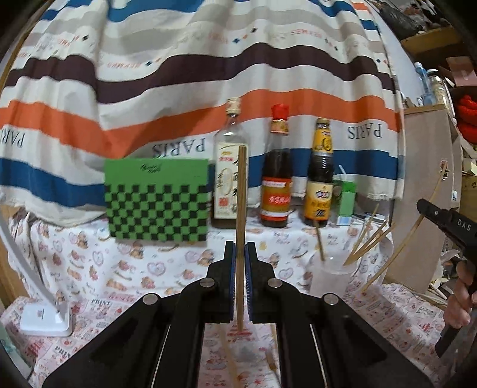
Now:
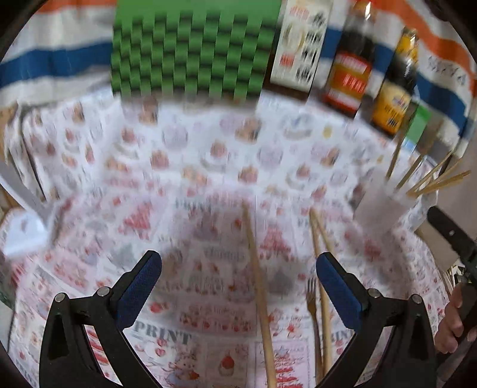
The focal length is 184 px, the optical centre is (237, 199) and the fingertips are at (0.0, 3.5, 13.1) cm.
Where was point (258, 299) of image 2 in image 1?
[229, 366]
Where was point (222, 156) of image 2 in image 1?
[192, 278]
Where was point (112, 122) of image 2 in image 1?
[110, 254]
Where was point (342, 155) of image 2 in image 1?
[282, 257]
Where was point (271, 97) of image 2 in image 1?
[216, 232]
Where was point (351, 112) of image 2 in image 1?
[283, 220]
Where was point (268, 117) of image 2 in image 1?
[217, 247]
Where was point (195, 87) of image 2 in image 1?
[164, 237]
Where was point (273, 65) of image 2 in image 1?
[215, 206]
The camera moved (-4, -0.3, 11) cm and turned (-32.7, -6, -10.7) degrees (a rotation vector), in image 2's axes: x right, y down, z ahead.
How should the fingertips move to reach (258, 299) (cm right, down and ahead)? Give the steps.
Match in image 1: (229, 366)
Lens distortion: too large to triangulate
Estimated depth ~ 16.4 cm
Right of the camera ~ 2.1 cm
Down from the camera ~ 10.1 cm
From the fingertips = (right, down, depth) - fingertips = (2.1, 10.1, 16.4) - (0.0, 3.5, 13.1) = (2.1, 6.6, 3.3) cm
Between the fingers? no
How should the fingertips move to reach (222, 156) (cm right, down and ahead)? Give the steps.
Match in image 1: (192, 278)
Lens distortion: too large to triangulate
Estimated depth ~ 24.8 cm
Right of the camera = (x - centre x) * depth / focal length = (222 - 237) * 24.8 / 184 = -2.0 cm
Down from the camera = (y - centre y) * depth / focal length = (156 - 199) * 24.8 / 184 = -5.8 cm
From the fingertips = (right, down, depth) - fingertips = (-2.0, -5.8, 24.8) - (0.0, 3.5, 13.1) = (-2.0, -9.3, 11.7) cm
Between the fingers? no
